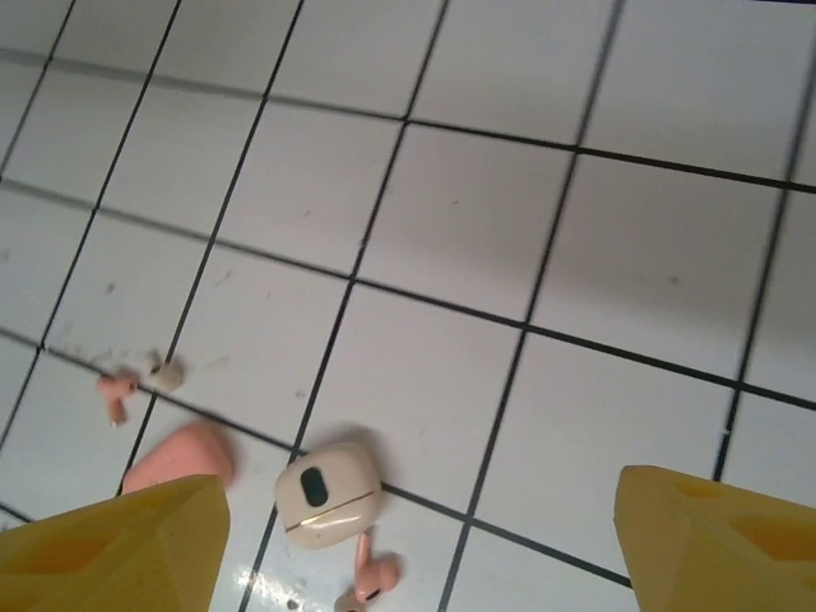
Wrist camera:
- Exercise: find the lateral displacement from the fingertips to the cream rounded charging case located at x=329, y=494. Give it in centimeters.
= 4 left
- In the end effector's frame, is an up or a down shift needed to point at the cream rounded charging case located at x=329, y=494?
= down
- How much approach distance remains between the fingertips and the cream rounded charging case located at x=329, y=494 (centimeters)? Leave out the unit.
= 11
